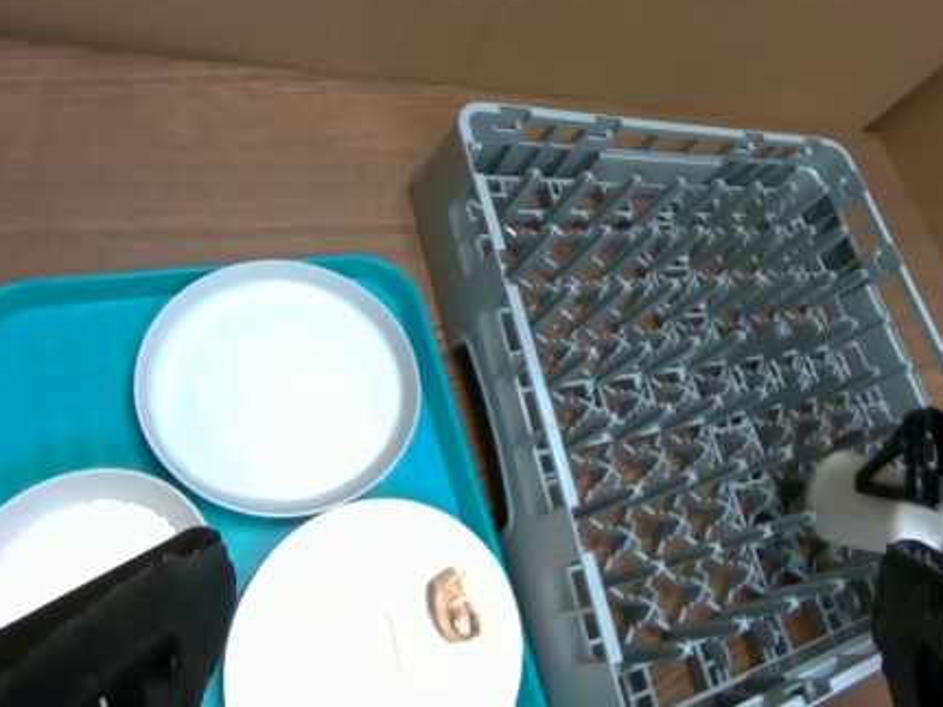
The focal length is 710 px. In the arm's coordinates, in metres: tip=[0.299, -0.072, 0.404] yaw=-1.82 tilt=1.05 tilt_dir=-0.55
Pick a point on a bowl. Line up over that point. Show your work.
Bowl: at (95, 484)
Spot straight below the gripper: (223, 681)
Offset right in the picture ~ -0.091 m
Offset up in the picture ~ 0.095 m
Picture right, in the arm's axes = (cos(yaw), sin(yaw)) = (cos(-1.82), sin(-1.82)) = (-0.247, -0.969)
Picture up, in the arm's axes = (-sin(yaw), cos(yaw)) = (0.969, -0.247)
Move = offset right * picture right + offset up * picture up = -0.091 * (-0.247, -0.969) + 0.095 * (0.969, -0.247) = (0.115, 0.065) m
Goal = tip + move = (0.299, -0.072) + (0.115, 0.065) = (0.414, -0.007) m
Length of the move = sqrt(0.115**2 + 0.065**2) = 0.132 m
Lined up before the move (within 0.02 m)? 0.132 >= 0.02, so no
